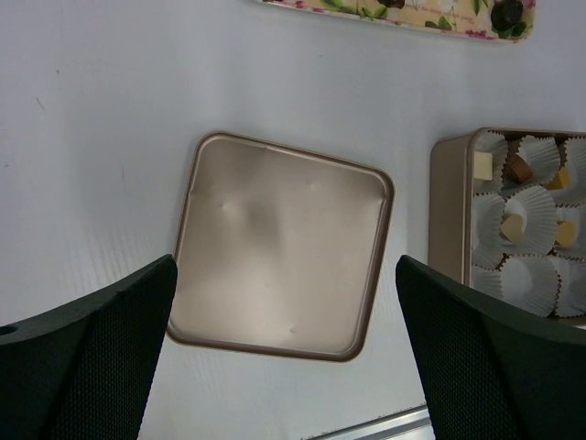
1. If the square tan metal tin at pixel x=281, y=238 stays put, which way does the tray at pixel x=452, y=17 go to reach it, right or left?
Left.
2. Vertical direction only, in the image: which way is the tray at pixel x=452, y=17 from the square tan metal tin at pixel x=281, y=238, up or down?
Up.
